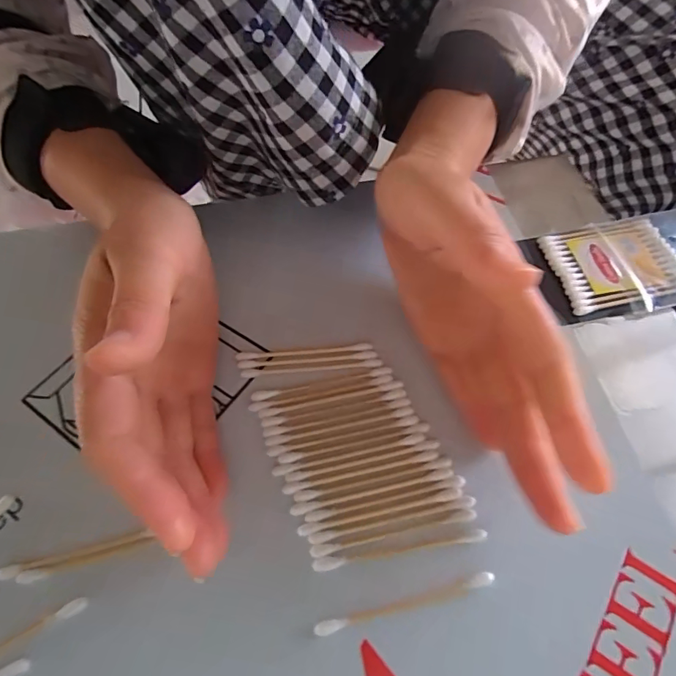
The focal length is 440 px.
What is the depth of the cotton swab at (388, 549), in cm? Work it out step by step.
Edge pixels: (312, 565), (484, 530)
True size ~ 7.2 cm
Apparent size = sqrt((484 - 312)**2 + (565 - 530)**2) = 176 px
Distance from the camera = focal length * true size / apparent size = 440 * 7.2 / 176 = 18.0 cm
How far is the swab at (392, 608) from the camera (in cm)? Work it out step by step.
Edge pixels: (313, 633), (494, 577)
True size ~ 7.4 cm
Apparent size = sqrt((494 - 313)**2 + (633 - 577)**2) = 189 px
Distance from the camera = focal length * true size / apparent size = 440 * 7.4 / 189 = 17.2 cm
